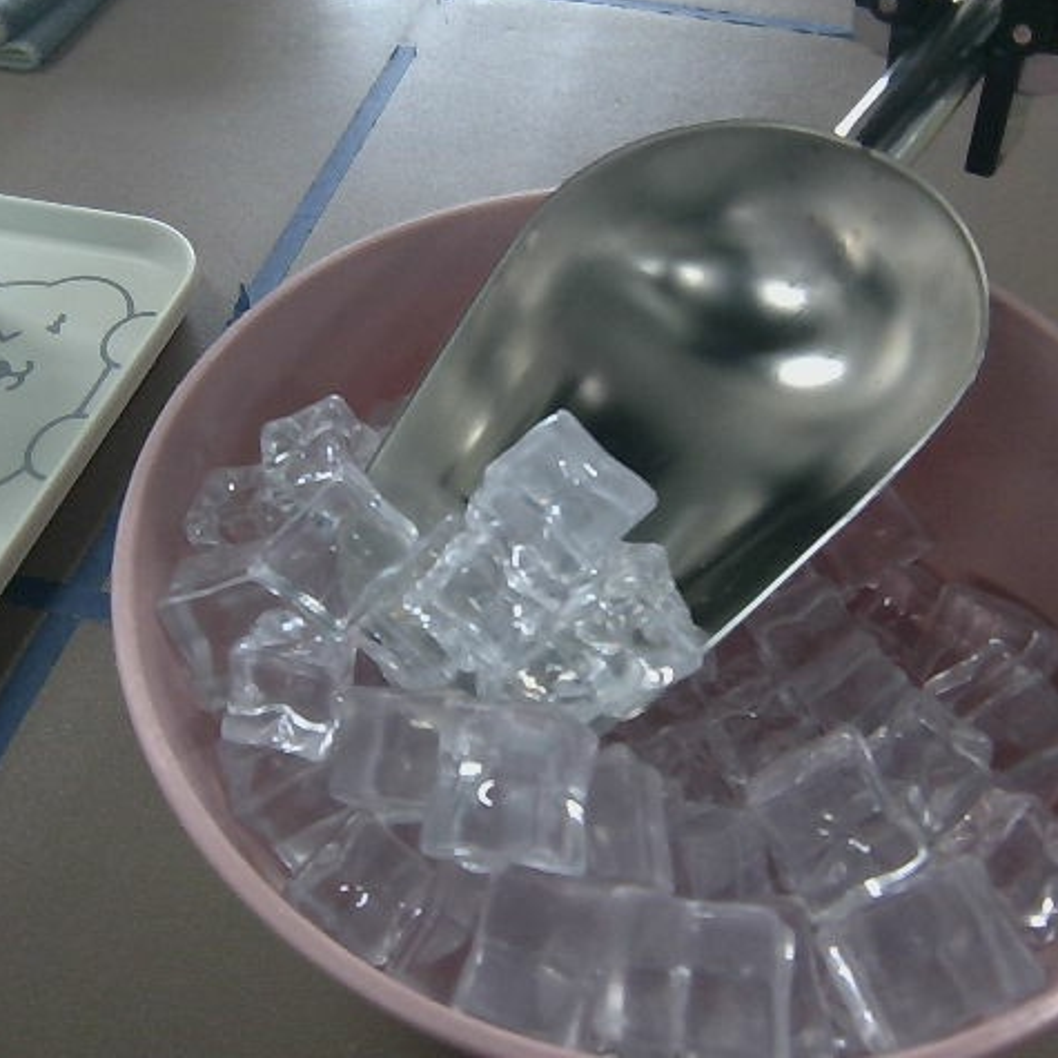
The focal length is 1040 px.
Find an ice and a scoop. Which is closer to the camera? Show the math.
Ice: at (929, 956), depth ≈ 16.4 cm
Scoop: at (745, 299), depth ≈ 20.6 cm
Comparison: 16.4 < 20.6
Closer to the camera: ice
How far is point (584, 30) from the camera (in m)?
0.50
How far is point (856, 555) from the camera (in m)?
0.25
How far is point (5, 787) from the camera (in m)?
0.25
